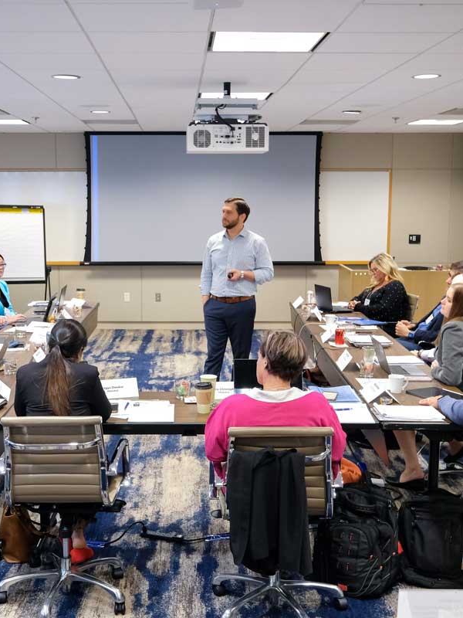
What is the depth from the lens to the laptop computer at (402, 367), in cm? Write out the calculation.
Edge pixels: (372, 343), (426, 375)
True span across the view ≈ 38.3 cm
Span in the image = √((426 - 372)² + (375 - 343)²) = 63 px
Focal length ≈ 720 px
Distance from the camera = focal length × true span / span in the image = 720 × 38.3 / 63 = 437.7 cm
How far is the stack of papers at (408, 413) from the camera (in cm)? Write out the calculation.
Edge pixels: (373, 412), (443, 415)
True span across the view ≈ 34.4 cm
Span in the image = √((443 - 373)² + (415 - 412)²) = 70 px
Distance from the camera = focal length × true span / span in the image = 720 × 34.4 / 70 = 353.8 cm
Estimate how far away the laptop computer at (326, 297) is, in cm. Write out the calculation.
Edge pixels: (314, 284), (347, 312)
True span across the view ≈ 40.2 cm
Span in the image = √((347 - 314)² + (312 - 284)²) = 43 px
Distance from the camera = focal length × true span / span in the image = 720 × 40.2 / 43 = 673.1 cm
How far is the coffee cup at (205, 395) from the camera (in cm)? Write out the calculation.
Edge pixels: (204, 381), (204, 413)
True span across the view ≈ 16.2 cm
Span in the image = 413 - 381 = 32 px
Distance from the camera = focal length × true span / span in the image = 720 × 16.2 / 32 = 364.5 cm
